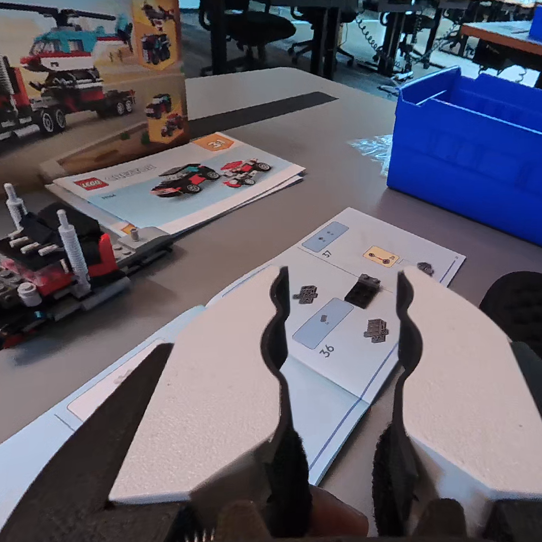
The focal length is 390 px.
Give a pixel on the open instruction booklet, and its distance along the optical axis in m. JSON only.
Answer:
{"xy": [332, 369], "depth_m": 0.230}

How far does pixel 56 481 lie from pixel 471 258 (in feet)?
1.139

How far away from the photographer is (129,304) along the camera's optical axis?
0.896ft

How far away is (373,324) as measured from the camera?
26.2cm

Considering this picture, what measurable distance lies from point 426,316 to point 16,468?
0.189m

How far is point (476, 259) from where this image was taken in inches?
13.15

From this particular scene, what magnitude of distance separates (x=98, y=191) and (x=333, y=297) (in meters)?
0.227

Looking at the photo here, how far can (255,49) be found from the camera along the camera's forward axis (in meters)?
3.202

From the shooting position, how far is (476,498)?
0.180ft

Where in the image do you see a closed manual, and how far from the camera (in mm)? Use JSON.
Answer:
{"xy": [180, 186], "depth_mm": 398}

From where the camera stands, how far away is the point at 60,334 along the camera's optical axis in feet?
0.827

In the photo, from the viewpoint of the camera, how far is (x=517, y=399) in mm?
68

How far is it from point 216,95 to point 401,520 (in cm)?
62.5

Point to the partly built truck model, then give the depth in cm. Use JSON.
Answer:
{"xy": [43, 278], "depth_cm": 23.7}

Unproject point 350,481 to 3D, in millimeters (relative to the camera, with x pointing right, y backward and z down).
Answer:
(40, -179, 102)

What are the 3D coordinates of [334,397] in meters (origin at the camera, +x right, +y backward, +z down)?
(0.038, -0.215, 0.073)

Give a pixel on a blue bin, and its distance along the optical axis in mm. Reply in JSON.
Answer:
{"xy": [510, 166], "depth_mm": 337}

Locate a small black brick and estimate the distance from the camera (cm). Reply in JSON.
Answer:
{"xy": [362, 290], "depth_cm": 28.9}

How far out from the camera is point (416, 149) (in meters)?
0.389
